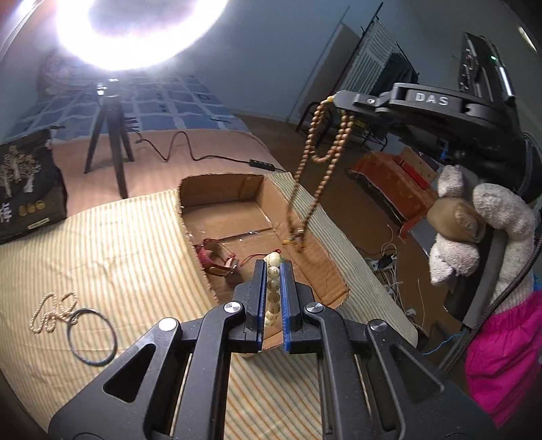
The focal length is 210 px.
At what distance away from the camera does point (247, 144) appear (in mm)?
603

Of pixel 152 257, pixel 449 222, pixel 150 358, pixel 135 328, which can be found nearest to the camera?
pixel 150 358

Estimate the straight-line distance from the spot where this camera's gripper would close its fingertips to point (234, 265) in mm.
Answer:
142

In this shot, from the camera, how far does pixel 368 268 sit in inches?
16.81

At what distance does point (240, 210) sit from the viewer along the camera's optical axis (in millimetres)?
373

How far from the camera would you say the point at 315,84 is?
1.853 meters

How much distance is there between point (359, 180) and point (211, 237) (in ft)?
5.130

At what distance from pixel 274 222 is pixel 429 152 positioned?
275 mm

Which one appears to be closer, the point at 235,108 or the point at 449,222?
the point at 449,222

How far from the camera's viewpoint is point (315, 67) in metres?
1.681

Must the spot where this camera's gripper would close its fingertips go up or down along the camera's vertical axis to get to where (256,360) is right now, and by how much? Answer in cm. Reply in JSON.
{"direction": "down", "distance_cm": 14.4}

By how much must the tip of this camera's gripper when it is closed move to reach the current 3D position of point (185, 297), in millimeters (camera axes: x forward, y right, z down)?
(103, -108, 70)

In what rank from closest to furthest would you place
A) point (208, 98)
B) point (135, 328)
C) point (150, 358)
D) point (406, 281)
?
point (150, 358) → point (135, 328) → point (208, 98) → point (406, 281)

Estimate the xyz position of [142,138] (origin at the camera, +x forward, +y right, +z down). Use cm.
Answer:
(42.4, -32.2, -18.7)

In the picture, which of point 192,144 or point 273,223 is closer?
point 273,223

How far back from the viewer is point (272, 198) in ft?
1.221

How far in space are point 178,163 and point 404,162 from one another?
71.57 inches

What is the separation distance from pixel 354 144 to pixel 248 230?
273.5 centimetres

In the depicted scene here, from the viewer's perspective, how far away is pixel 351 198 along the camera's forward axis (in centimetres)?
139.0

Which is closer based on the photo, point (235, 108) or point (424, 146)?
point (424, 146)

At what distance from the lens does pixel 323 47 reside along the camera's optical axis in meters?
1.510

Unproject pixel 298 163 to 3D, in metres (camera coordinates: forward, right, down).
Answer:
(1.441, 0.188, -0.355)

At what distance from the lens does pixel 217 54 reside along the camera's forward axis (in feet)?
3.940

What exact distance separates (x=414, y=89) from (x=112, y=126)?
37.6 cm

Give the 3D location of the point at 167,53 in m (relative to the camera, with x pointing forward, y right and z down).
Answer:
(0.218, -0.159, -0.246)

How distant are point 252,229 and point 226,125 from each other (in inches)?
19.00

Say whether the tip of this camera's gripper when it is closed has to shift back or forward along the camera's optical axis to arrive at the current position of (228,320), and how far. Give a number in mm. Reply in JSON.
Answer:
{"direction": "back", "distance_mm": 61}
